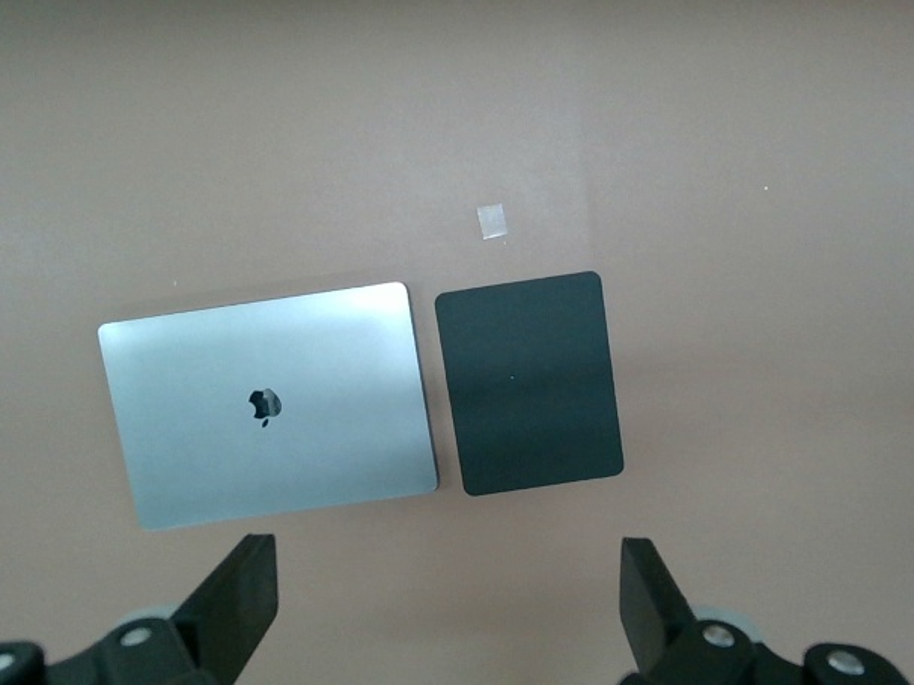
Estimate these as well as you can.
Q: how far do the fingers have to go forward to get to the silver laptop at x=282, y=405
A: ~40.3 centimetres
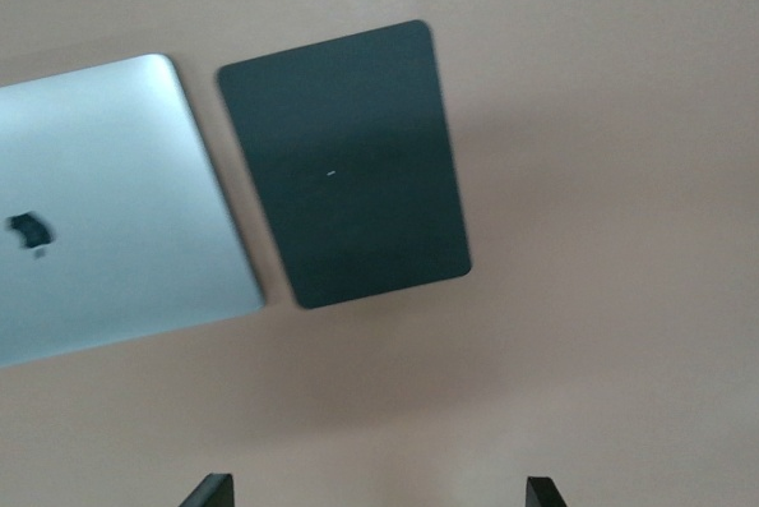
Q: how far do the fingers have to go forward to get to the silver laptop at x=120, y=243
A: ~24.7 centimetres
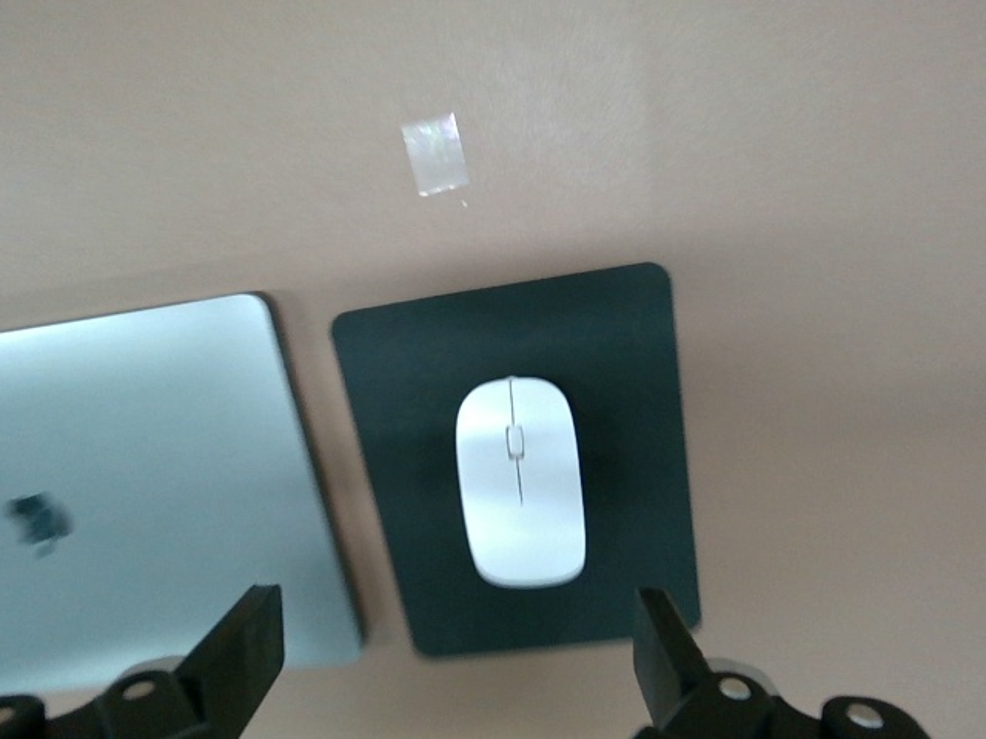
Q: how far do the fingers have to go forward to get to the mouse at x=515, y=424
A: ~12.3 centimetres
